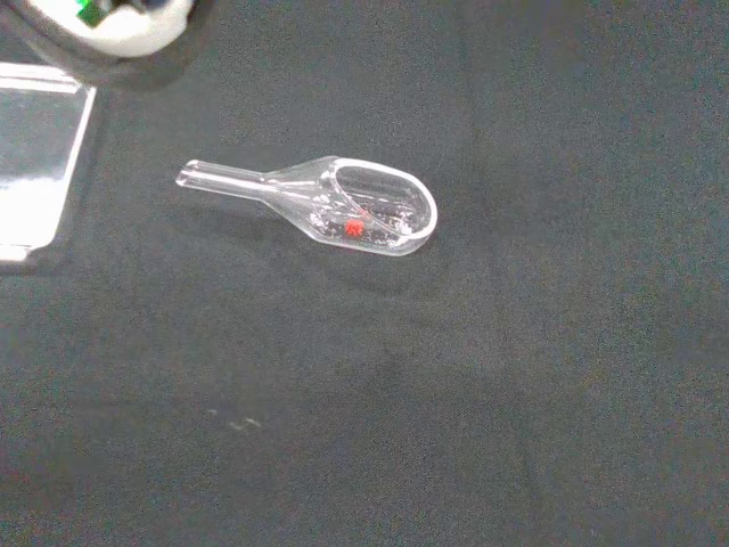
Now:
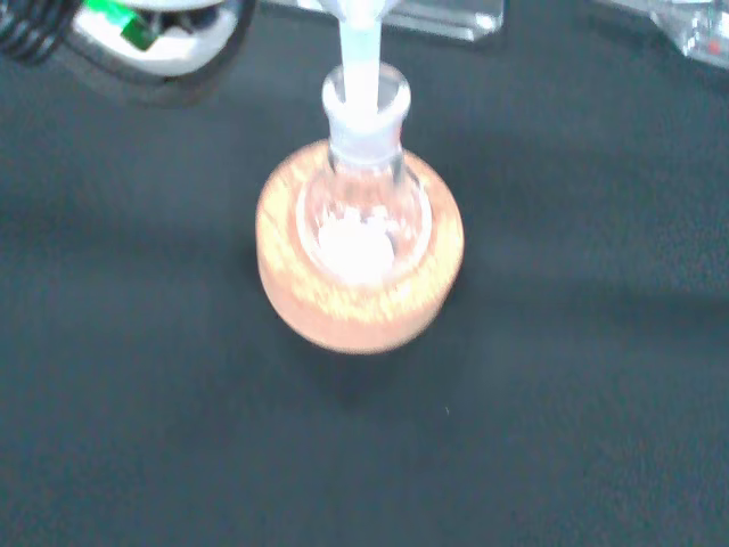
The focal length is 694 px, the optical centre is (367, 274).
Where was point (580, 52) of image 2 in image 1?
[168, 254]
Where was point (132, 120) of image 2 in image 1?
out of view
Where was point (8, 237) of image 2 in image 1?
out of view
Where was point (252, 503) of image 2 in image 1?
out of view
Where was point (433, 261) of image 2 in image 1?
out of view
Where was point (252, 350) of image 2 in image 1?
out of view
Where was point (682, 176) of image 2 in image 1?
[283, 413]
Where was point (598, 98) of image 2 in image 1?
[182, 316]
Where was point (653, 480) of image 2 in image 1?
out of view
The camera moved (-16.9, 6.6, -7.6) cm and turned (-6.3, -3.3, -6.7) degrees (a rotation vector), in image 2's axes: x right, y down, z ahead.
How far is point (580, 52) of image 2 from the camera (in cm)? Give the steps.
Match in image 1: (168, 254)
Lens distortion: small
With the camera's turn undone = (168, 254) rotated by (6.3, 3.3, 6.7) degrees = (217, 157)
Shift in x = 217 - 580 = -363 px
Pixels from centre = 217 - 367 = -150 px
Depth = (focal length * move right - pixels from centre * move ahead) / shift = (694 * (-16.9) - (-150) * (-7.6)) / (-363) = (-11728.6 - 1140) / (-363) = -12868.6 / (-363) = 35.5 cm
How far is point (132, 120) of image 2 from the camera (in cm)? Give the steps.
Match in image 1: out of view, so can't triangulate
Depth by eye ≈ 30.5 cm
